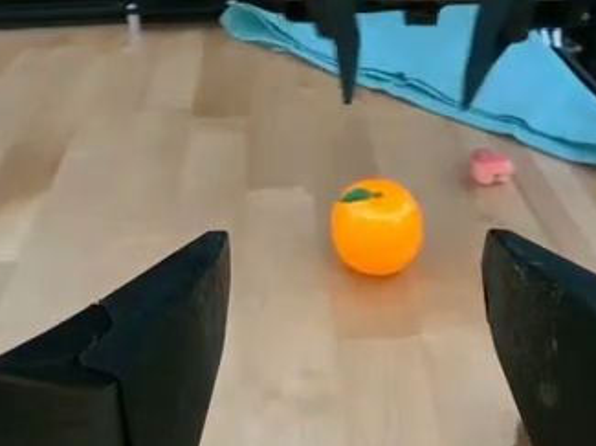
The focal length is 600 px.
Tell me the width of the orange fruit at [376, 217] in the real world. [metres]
About 0.050 m across.

